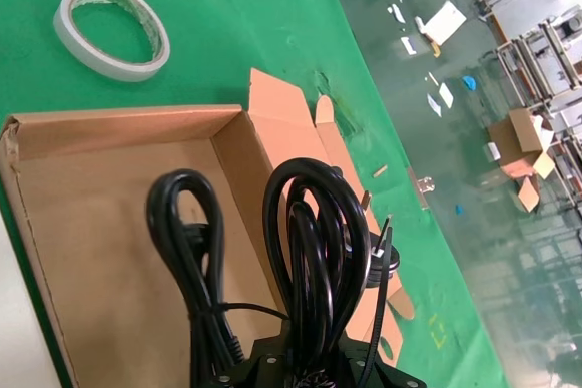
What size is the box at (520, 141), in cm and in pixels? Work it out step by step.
Physical size ≈ 67.0 cm
Opposite edges: (520, 109), (522, 177)
Size in the image = √((522 − 520)² + (177 − 109)²) = 68 px
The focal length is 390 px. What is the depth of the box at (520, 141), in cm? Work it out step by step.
Depth = focal length × physical size ÷ size in the image = 390 × 67.0 ÷ 68 = 384.3 cm
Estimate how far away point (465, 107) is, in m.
4.14
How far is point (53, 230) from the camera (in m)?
0.25
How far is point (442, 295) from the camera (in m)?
0.59
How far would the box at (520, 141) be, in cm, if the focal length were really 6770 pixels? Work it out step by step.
Depth = focal length × physical size ÷ size in the image = 6770 × 67.0 ÷ 68 = 6670.4 cm
